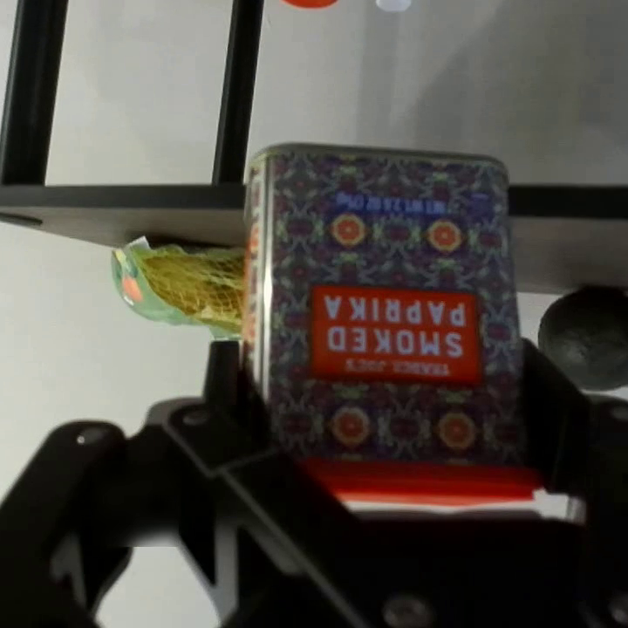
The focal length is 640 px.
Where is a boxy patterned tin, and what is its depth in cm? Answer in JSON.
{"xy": [385, 356], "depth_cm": 13.2}
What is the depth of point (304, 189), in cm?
14.2
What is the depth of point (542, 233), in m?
0.241
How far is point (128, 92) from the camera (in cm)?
84.7
